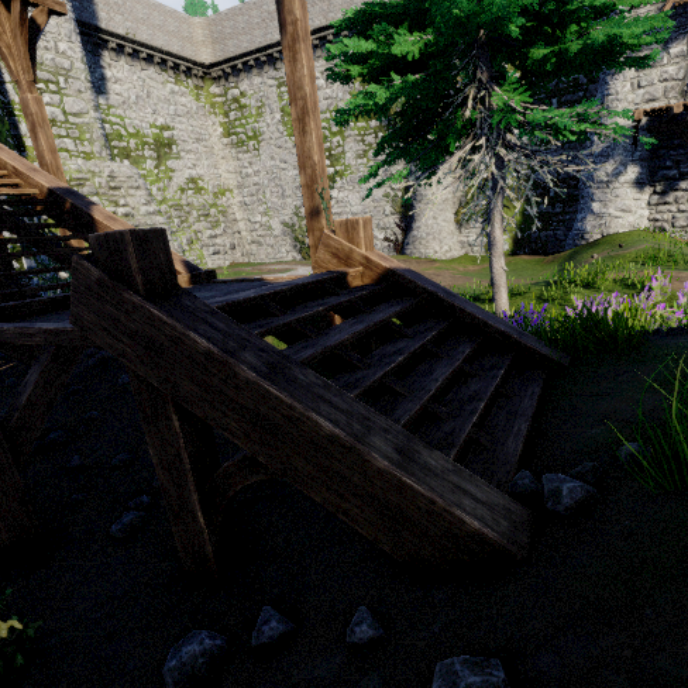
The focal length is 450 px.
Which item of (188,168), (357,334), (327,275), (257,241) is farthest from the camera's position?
(257,241)

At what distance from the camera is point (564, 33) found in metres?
7.62

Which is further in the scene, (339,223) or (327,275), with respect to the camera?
(339,223)

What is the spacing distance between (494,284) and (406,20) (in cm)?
475

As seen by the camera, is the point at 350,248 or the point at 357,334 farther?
the point at 350,248

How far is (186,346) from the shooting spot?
2.72 m

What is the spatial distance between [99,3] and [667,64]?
92.7 ft

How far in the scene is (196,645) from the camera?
98.1 inches

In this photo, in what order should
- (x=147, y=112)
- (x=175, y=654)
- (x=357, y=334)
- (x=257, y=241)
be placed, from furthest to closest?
(x=257, y=241) → (x=147, y=112) → (x=357, y=334) → (x=175, y=654)

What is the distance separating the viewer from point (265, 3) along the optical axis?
29.9m

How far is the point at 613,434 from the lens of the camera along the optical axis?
275cm

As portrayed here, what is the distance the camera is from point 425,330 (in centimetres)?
459

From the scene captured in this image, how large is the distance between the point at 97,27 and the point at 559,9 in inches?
1094

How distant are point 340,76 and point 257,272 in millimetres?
19499

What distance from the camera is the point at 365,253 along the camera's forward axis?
17.5ft

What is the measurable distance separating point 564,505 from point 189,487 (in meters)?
2.44

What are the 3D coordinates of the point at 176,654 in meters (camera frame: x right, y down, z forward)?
(-0.94, 1.77, 2.50)

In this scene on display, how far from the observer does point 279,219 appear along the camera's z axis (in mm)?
34024

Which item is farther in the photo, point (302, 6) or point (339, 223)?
point (302, 6)

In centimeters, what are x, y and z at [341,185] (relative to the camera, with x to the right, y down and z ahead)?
(0, -1036, 3098)

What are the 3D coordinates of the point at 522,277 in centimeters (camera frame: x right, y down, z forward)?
(858, -313, 2130)

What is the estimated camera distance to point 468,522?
210 centimetres

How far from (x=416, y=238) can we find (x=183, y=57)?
1909 centimetres
